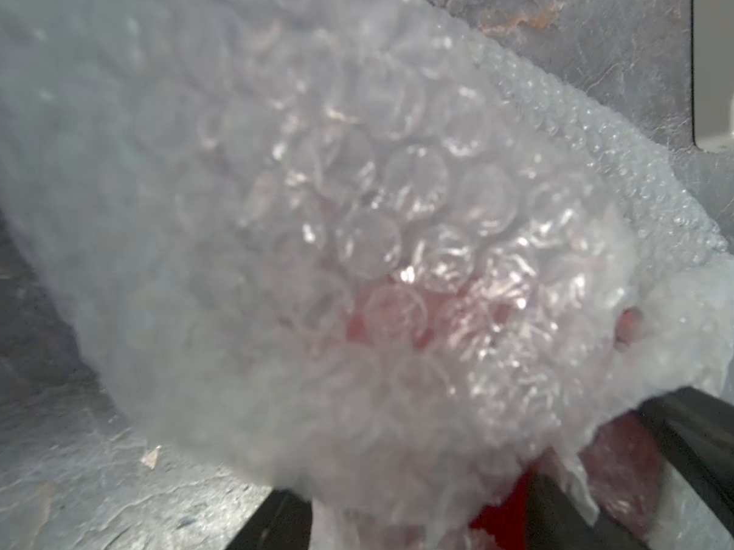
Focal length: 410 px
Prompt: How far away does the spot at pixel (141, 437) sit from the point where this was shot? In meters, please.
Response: 0.130 meters

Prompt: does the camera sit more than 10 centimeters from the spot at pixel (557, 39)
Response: yes

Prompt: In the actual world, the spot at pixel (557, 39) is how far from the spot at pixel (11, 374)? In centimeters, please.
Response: 25.0 centimeters

